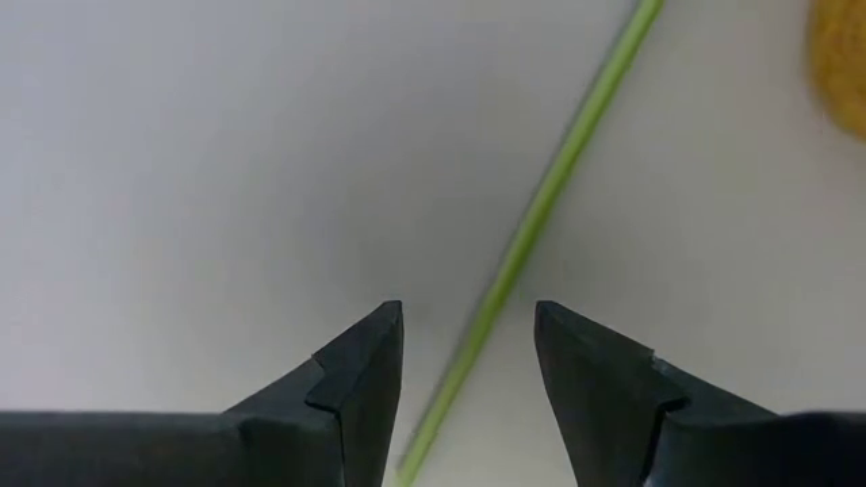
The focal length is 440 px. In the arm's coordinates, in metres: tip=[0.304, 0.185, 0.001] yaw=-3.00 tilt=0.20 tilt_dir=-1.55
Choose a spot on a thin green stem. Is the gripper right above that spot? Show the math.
Thin green stem: pixel (543, 203)
Where the gripper would land: (477, 324)
Offset right in the image ≈ 0.014 m
Offset up in the image ≈ 0.030 m
Image right, in the arm's axes = (cos(yaw), sin(yaw)) = (cos(-3.00), sin(-3.00)) = (-0.990, -0.141)
Image up, in the arm's axes = (-sin(yaw), cos(yaw)) = (0.141, -0.990)
Move = offset right · image right + offset up · image up = 0.014 · (-0.990, -0.141) + 0.030 · (0.141, -0.990) = (-0.010, -0.032) m
Target = tip + move = (0.304, 0.185) + (-0.010, -0.032) = (0.294, 0.153) m
Length of the move = √((-0.010)² + (-0.032)²) = 0.034 m
Lined up (within 0.02 m)? 0.034 ≥ 0.02, so no
